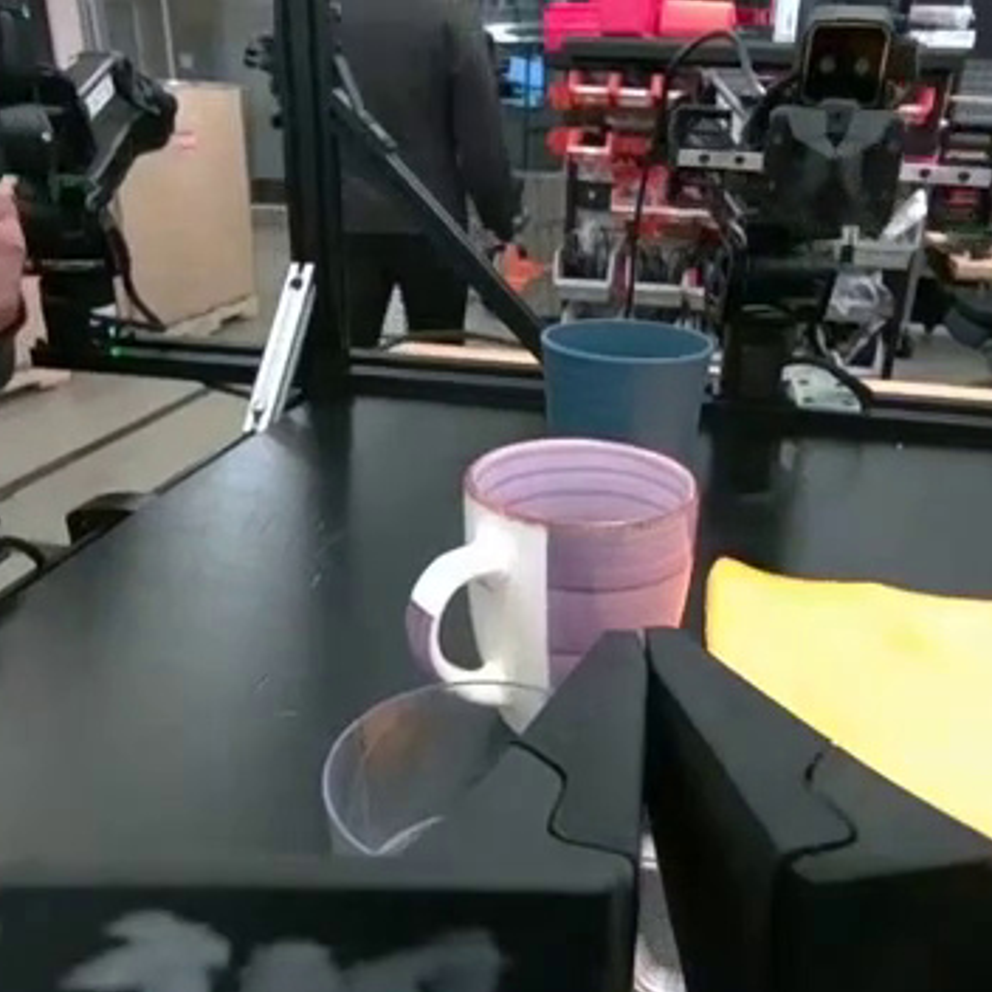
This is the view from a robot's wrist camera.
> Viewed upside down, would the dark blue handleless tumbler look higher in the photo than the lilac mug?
No.
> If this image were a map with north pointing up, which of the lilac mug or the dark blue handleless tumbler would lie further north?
The dark blue handleless tumbler.
